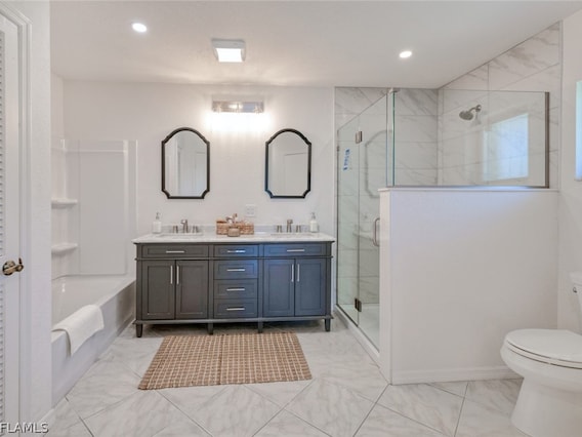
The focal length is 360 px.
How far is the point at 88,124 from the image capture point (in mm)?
3457

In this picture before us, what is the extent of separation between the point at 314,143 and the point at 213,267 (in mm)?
1584

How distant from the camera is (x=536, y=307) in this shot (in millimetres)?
2252

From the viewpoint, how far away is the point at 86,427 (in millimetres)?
1782

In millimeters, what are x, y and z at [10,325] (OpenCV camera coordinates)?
(-1168, 447, 1530)

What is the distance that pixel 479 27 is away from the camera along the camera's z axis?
2.35m

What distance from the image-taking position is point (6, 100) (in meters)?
1.49

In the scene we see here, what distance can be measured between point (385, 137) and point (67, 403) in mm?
2556

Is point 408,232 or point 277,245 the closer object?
point 408,232

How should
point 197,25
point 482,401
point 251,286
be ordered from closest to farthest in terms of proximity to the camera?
point 482,401 → point 197,25 → point 251,286

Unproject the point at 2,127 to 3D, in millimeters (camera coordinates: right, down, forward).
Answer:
(-1162, -366, 1479)

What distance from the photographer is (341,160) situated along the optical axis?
11.5 ft

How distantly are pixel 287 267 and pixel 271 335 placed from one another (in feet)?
1.91

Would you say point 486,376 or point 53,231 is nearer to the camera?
point 486,376

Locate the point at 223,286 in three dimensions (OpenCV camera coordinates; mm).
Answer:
(-559, 570, 3002)

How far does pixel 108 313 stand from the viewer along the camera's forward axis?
2.77 meters

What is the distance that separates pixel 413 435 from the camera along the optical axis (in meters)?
1.68

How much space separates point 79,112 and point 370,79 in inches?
109

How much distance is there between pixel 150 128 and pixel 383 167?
90.7 inches

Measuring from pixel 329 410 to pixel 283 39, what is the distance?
2399 millimetres

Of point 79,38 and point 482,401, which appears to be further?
point 79,38

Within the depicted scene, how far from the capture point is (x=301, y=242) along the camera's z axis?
9.97 feet

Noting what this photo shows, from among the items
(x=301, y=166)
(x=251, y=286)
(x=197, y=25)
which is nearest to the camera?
(x=197, y=25)
